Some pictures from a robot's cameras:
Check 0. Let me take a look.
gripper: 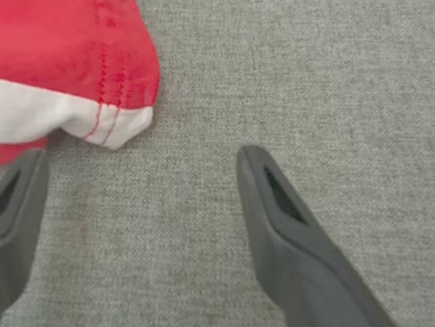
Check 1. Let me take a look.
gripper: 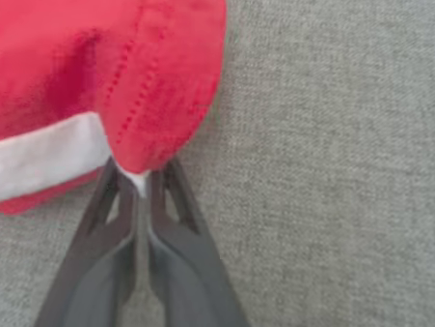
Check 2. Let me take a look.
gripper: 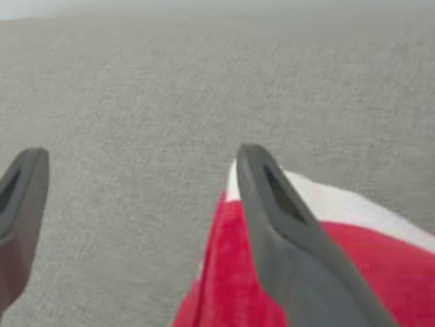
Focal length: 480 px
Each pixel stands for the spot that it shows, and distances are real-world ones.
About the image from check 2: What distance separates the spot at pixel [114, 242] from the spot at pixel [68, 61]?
Approx. 19.2 cm.

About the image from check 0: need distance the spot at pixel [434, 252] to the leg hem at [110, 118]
Approx. 8.8 cm.

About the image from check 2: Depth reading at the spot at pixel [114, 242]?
Approx. 25.4 cm.

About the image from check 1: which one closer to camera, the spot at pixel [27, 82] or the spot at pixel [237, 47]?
The spot at pixel [27, 82].

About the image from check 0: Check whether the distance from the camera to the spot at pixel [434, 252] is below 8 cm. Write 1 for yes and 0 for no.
0

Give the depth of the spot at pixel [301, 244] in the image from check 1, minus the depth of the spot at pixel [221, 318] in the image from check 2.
-10.5 cm.

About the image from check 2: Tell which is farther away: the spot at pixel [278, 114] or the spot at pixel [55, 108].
The spot at pixel [55, 108].

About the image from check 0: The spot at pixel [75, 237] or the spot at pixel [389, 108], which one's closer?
The spot at pixel [75, 237].

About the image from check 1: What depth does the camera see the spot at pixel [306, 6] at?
Approx. 14.7 cm.

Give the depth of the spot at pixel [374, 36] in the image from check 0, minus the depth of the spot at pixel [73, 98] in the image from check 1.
7.2 cm.

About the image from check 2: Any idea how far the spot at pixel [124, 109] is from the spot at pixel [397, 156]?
Approx. 17.0 cm.

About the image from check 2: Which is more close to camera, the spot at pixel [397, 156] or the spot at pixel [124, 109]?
The spot at pixel [397, 156].

